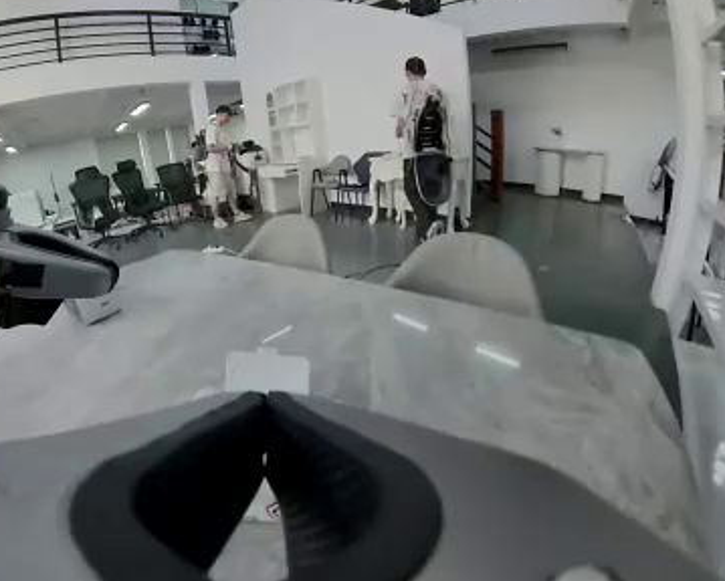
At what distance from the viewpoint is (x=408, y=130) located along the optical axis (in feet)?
8.655

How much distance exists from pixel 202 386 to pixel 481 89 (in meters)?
6.069

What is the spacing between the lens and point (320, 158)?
164.84 inches

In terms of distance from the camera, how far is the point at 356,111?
12.162 ft

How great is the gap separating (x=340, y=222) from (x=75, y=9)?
17.565ft

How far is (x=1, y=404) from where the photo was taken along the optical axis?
0.803 ft

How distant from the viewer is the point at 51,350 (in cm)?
37.7

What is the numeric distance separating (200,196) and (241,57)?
2808 millimetres

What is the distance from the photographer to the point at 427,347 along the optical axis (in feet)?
1.572

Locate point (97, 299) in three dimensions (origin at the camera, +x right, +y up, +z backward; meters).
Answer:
(-0.522, -0.038, -0.465)

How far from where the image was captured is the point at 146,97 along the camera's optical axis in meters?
3.714

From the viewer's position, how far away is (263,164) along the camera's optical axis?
158.70 inches

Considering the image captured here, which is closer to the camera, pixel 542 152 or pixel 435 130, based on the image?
pixel 435 130

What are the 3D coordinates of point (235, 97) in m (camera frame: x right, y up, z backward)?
(-2.446, 4.009, -5.114)

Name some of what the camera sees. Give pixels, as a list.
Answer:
- pack [267,376]

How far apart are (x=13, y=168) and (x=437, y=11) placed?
8.676 meters

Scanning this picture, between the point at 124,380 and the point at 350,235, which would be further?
the point at 350,235

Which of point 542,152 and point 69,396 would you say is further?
point 542,152
